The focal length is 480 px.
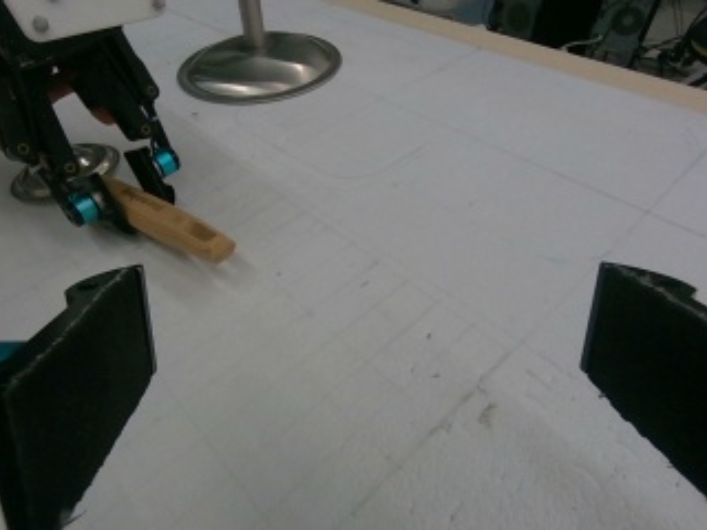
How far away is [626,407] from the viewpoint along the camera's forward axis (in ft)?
0.291

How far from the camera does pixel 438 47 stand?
1.462ft

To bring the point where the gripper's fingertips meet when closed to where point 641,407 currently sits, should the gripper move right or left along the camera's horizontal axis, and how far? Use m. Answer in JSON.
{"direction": "right", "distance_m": 0.049}

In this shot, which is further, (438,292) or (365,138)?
(365,138)

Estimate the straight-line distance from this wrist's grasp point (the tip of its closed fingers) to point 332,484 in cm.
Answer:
9.6

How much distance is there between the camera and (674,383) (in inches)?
3.11

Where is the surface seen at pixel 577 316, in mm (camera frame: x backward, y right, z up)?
(-227, 101, -24)

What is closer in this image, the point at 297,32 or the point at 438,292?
the point at 438,292

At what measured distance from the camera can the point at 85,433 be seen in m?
0.066

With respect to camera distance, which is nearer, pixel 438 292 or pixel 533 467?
pixel 533 467

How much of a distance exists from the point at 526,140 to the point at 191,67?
293 millimetres

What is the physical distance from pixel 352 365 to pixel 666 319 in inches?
5.64

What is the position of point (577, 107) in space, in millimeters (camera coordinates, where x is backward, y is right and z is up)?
(-362, 162, 115)

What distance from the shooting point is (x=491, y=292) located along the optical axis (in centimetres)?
23.8

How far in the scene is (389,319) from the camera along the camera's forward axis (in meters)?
0.227

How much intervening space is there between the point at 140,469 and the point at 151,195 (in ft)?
0.520

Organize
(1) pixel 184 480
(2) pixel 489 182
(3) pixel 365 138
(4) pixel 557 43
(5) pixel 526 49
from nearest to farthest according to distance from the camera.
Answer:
(1) pixel 184 480 → (2) pixel 489 182 → (3) pixel 365 138 → (5) pixel 526 49 → (4) pixel 557 43

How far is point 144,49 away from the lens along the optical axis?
18.44 inches

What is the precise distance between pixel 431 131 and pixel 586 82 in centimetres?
14.1

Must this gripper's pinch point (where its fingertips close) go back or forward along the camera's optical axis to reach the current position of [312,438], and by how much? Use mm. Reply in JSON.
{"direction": "forward", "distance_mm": 74}

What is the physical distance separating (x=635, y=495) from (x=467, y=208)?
0.160 metres

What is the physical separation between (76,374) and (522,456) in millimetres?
164

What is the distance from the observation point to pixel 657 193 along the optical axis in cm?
28.9

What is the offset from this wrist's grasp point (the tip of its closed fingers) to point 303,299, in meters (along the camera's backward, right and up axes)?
(-0.123, -0.025, -0.010)

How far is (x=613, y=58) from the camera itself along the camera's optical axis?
1.542 meters

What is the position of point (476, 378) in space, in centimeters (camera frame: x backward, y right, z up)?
(-20.4, 5.0, -4.7)

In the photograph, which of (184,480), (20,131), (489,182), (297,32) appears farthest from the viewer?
(297,32)
